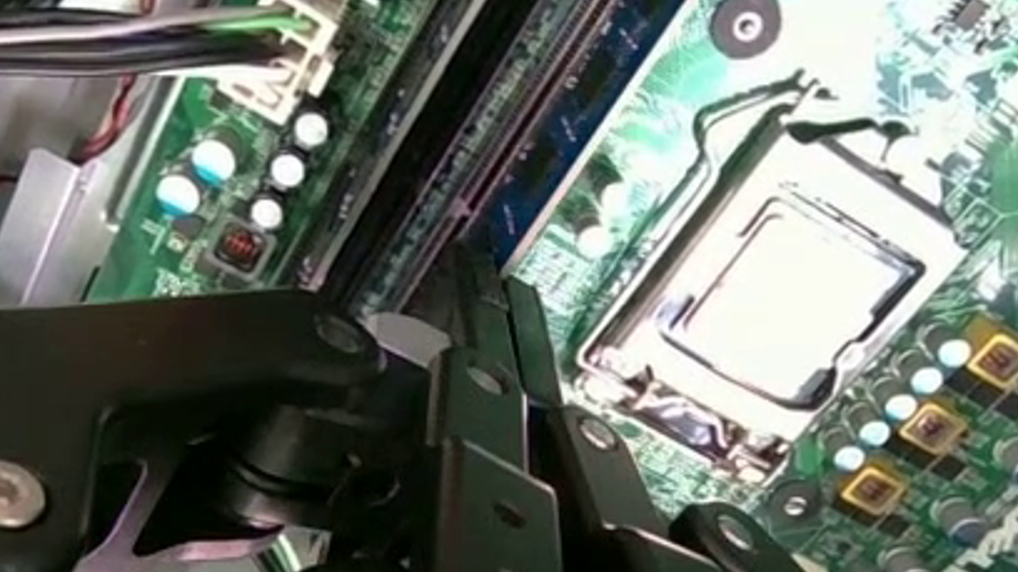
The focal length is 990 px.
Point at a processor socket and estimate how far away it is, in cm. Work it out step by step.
Position in the image: (797, 266)
Endpoints: (656, 428), (878, 168)
Apparent span = sqrt((878 - 656)**2 + (428 - 168)**2) = 342 px
Physical span ~ 6.6 cm
Depth = focal length * physical span / apparent span = 990 * 6.6 / 342 = 19.1 cm
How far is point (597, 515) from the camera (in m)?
0.11
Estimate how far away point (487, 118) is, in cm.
17.6
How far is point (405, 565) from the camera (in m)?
0.09
